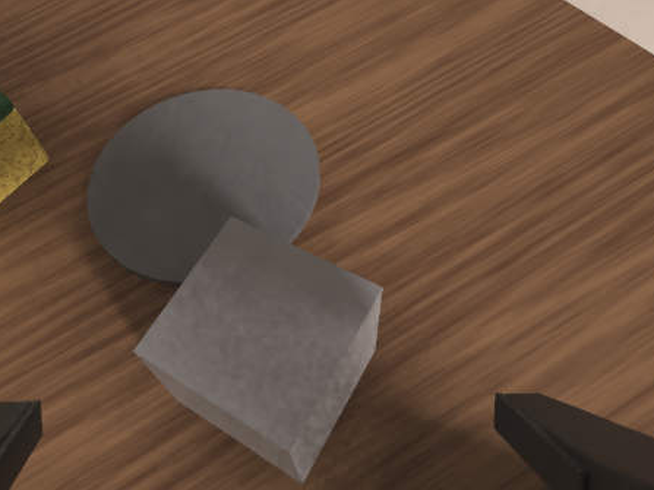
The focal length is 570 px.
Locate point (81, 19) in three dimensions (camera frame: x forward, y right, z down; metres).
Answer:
(0.294, -0.137, -0.125)

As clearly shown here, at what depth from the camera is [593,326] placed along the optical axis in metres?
0.204

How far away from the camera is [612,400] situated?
192 millimetres

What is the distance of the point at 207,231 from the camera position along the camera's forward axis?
219 mm

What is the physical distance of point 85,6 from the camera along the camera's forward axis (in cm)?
30.0

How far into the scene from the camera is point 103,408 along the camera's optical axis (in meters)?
0.189

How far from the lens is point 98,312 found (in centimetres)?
20.7

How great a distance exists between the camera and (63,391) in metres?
0.192

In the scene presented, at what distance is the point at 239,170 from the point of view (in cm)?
23.4
